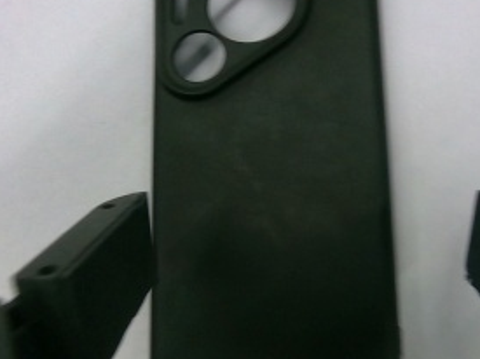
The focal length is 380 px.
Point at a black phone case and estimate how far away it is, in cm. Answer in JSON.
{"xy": [274, 295], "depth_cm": 10.0}
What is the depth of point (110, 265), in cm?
7.1
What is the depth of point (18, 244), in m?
0.134
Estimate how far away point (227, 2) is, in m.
0.139
